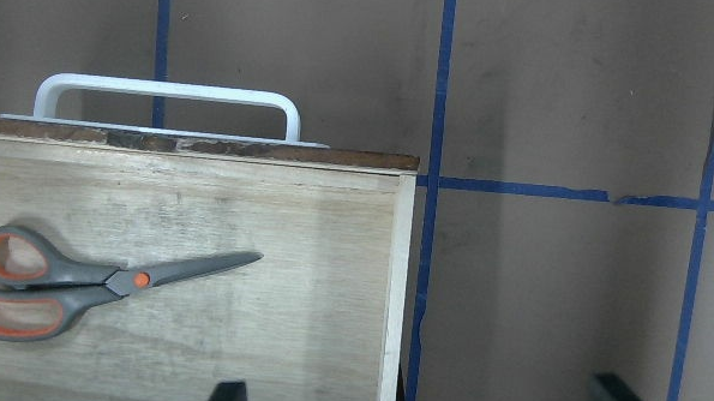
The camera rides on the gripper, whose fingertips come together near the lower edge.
**Question:** Work out how far left or right the scissors at (55, 287) is from the claw. Give it in m.
**Answer:** Left: 0.225 meters.

**Question:** How far is the scissors at (55, 287) beyond where the jaws currently end, along the gripper axis? Give it in m.
**Answer:** 0.207 meters.

